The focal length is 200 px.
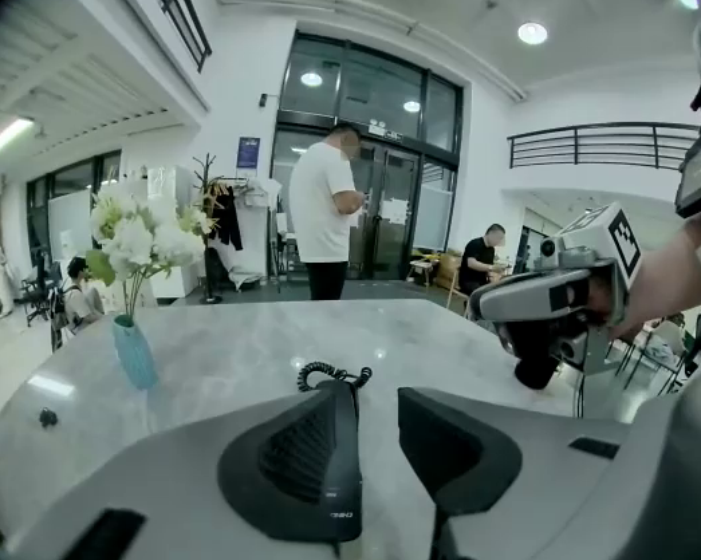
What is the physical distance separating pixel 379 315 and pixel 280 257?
8.110ft

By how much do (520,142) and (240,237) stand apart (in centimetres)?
539.3

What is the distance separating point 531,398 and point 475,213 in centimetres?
397.7

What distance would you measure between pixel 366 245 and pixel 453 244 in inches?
66.75

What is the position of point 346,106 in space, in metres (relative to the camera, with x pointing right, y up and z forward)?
(-0.097, 2.641, 2.580)

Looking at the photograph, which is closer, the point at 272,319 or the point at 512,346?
the point at 512,346

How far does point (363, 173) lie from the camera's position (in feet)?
9.866

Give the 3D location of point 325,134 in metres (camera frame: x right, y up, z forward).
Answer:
(-0.396, 2.148, 2.660)

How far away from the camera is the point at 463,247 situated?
3.443 metres

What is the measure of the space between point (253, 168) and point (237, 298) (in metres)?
1.609

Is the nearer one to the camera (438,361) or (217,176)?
(438,361)

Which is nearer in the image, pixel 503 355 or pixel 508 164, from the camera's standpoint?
pixel 503 355

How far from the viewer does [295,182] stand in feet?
3.057

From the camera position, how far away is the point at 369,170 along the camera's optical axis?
301.3cm

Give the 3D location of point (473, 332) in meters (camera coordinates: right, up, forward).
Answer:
(0.350, -0.148, 0.504)

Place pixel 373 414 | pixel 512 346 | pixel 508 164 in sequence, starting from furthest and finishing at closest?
pixel 508 164
pixel 373 414
pixel 512 346

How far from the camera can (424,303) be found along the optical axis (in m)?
0.711

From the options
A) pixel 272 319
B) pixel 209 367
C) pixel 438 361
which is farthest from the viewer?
pixel 272 319

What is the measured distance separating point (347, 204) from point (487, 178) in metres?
3.914

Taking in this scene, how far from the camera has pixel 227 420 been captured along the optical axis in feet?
0.188

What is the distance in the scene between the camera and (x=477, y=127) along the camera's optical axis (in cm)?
293.5

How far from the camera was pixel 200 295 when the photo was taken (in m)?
2.181

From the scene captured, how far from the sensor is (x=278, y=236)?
256.4cm
